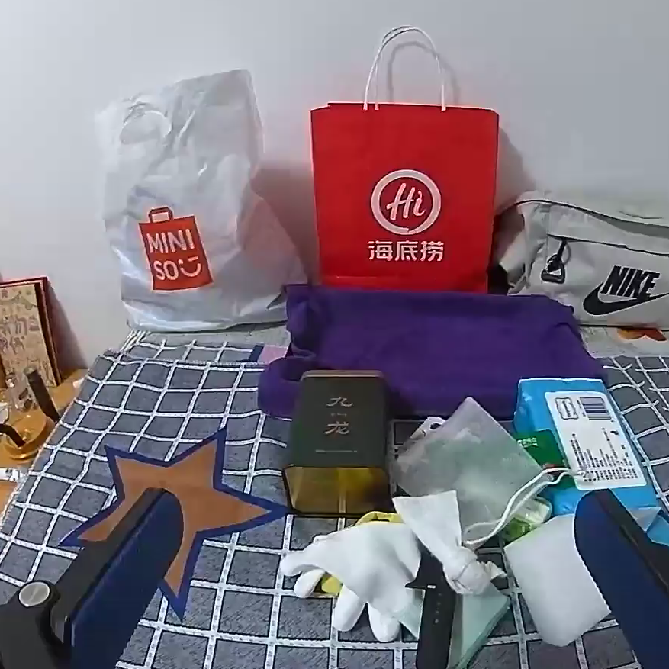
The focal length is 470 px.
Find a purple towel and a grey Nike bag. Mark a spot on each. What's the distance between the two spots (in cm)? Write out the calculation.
Purple towel: pixel (440, 350), depth ≈ 56.3 cm
Grey Nike bag: pixel (622, 265), depth ≈ 57.4 cm
Difference in the image plane ≈ 28.6 cm
Depth difference = 57.4 − 56.3 = 1.1 cm
Total distance = √(difference in the image plane² + depth difference²) = √(28.6² + 1.1²) = 28.6 cm
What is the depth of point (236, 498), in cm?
37.7
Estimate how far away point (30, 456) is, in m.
0.46
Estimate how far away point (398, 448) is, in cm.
43.0
